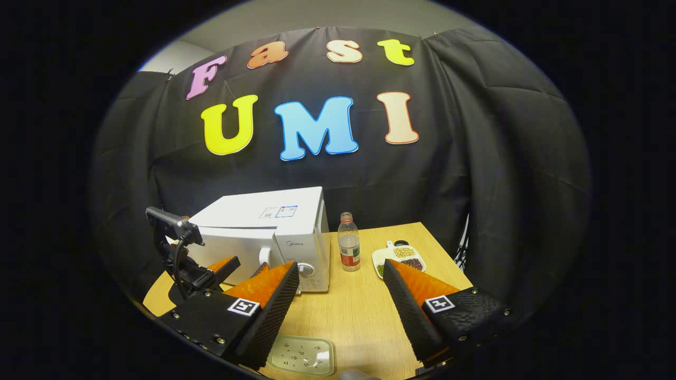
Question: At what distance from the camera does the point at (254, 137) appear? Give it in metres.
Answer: About 0.644 m.

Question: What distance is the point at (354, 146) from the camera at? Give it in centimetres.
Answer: Somewhere near 68.8 cm.

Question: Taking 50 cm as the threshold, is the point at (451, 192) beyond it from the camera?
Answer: yes

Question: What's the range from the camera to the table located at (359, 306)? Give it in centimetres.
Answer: Depth: 33.0 cm.

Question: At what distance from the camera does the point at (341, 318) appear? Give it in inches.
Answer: I'd say 11.6 in.

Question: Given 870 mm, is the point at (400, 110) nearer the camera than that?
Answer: yes

